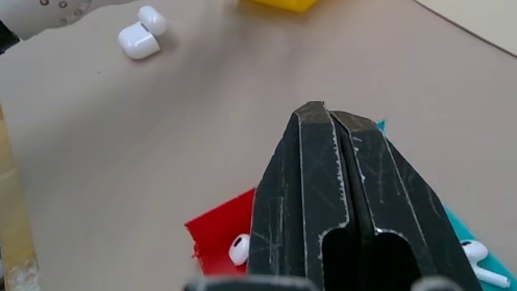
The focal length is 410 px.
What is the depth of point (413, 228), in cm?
6.0
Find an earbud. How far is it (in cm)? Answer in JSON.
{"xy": [239, 250], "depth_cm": 23.6}
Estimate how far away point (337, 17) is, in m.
0.419
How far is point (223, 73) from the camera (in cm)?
38.2
